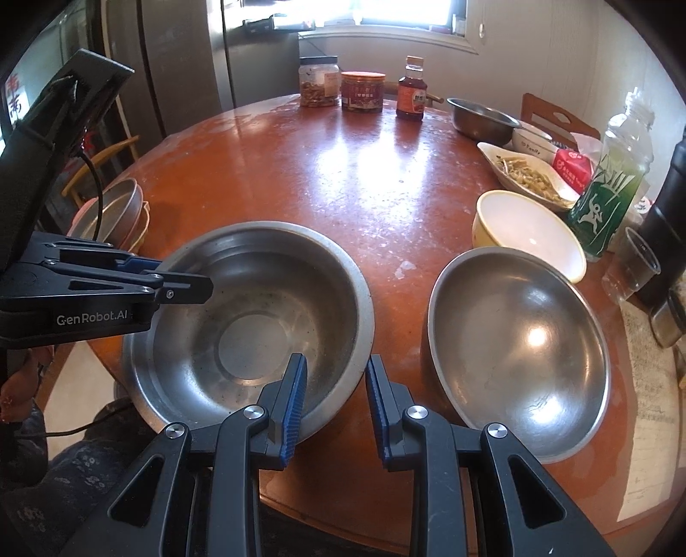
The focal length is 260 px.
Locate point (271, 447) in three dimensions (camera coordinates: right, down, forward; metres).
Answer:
(-0.020, 0.047, 0.067)

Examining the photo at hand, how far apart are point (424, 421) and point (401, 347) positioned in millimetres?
91

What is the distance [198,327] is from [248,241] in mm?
69

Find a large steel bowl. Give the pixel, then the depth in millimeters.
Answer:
(257, 325), 169 millimeters

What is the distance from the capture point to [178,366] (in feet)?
0.448

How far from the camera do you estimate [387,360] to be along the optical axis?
15.8cm

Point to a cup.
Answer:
[630,270]

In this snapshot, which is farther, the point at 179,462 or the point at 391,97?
the point at 391,97

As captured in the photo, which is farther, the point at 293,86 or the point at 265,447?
the point at 293,86

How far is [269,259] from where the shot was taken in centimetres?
17.6

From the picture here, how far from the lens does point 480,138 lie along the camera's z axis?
402mm

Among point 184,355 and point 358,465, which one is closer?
point 358,465

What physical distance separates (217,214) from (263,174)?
3.55 inches

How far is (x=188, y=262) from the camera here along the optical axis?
157 mm

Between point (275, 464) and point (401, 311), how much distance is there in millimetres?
136

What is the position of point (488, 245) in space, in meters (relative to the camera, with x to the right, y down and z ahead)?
(0.113, -0.035, 0.173)

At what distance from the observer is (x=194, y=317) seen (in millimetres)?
159

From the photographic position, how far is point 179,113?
83.0cm

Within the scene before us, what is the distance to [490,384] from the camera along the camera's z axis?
0.395 feet

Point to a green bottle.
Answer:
[613,184]

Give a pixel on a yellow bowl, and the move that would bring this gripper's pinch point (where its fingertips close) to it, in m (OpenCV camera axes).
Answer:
(527, 231), offset (0.184, -0.096, 0.076)
